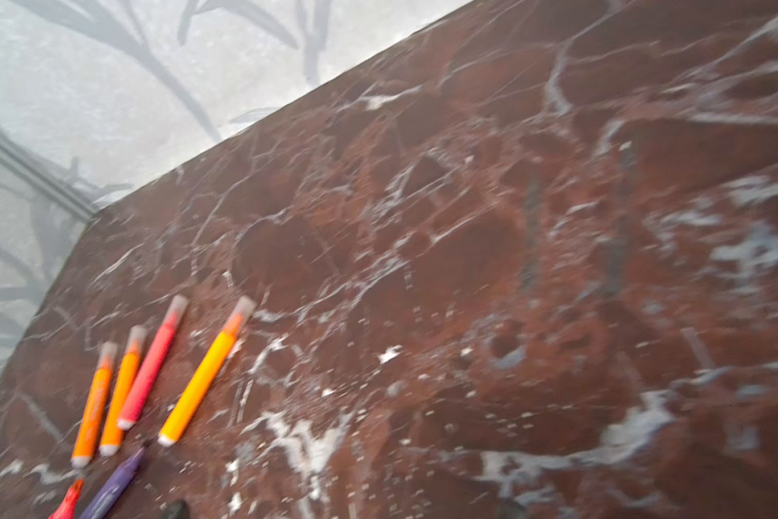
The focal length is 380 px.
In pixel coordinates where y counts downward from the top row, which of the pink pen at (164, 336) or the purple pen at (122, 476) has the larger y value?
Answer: The purple pen
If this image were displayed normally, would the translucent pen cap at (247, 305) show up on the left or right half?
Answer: Left
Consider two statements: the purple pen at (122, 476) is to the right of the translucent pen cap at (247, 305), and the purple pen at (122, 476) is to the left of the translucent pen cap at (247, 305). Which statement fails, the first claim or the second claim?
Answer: The first claim
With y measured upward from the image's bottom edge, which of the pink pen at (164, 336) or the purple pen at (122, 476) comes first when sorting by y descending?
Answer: The pink pen
